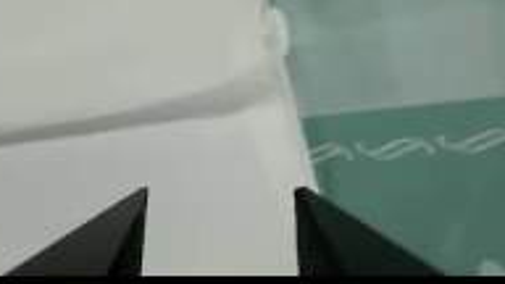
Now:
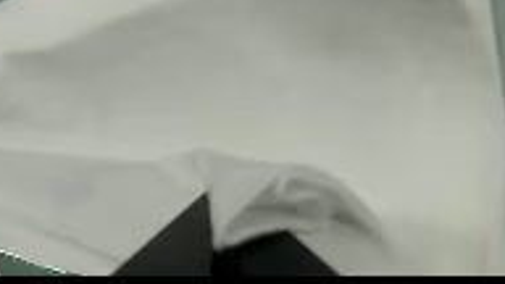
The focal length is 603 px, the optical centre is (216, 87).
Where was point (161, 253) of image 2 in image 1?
on the gripper
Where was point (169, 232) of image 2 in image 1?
on the gripper
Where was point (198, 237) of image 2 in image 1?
on the gripper
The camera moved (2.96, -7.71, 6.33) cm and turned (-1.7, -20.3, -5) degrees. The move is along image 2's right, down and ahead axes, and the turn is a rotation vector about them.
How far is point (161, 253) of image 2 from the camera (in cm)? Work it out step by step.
Same point in image 1: it moves with the camera, so can't triangulate
Depth by eye ≈ 14.1 cm
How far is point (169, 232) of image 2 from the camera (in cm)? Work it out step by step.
Same point in image 1: it moves with the camera, so can't triangulate
Depth by eye ≈ 15.4 cm
